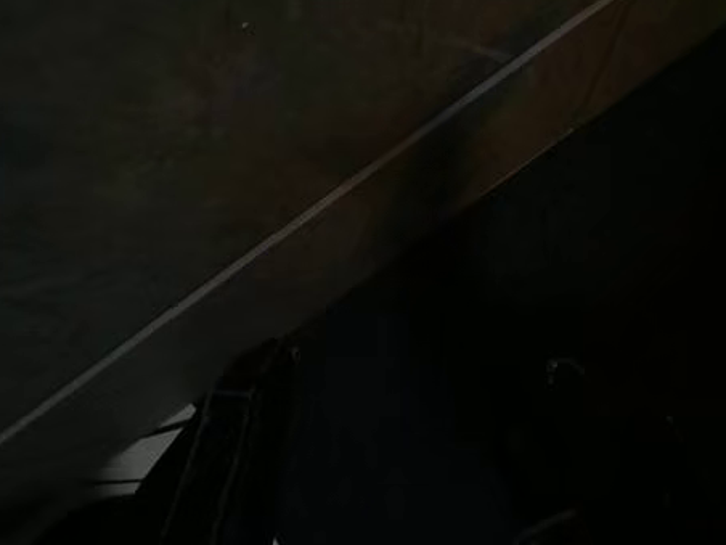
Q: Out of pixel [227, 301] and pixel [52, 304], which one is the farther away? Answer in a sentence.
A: Pixel [227, 301], it's more distant.
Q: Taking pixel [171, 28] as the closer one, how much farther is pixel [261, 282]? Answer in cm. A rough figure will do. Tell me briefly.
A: Around 24 cm deeper.
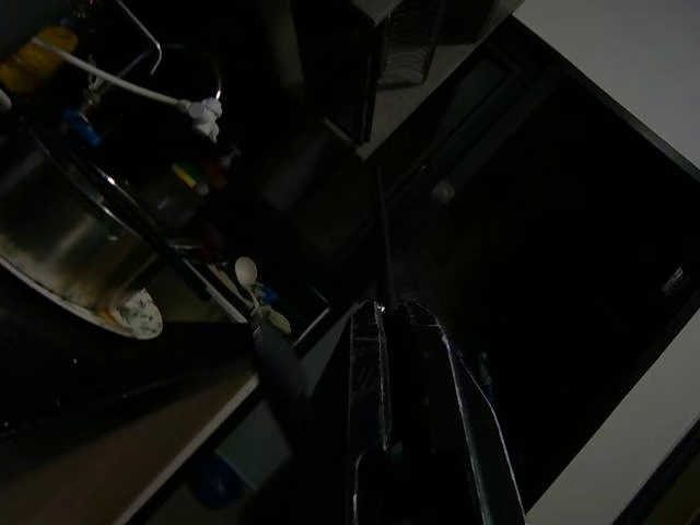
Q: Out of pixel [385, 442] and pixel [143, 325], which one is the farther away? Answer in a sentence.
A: Pixel [143, 325], it's more distant.
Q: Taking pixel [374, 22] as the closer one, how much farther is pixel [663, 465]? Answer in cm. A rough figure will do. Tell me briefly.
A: Around 31 cm deeper.
